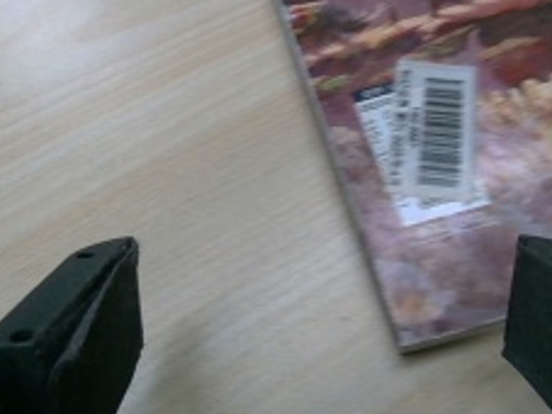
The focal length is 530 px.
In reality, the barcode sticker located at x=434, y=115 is 19 mm wide.
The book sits 136 mm from the camera.
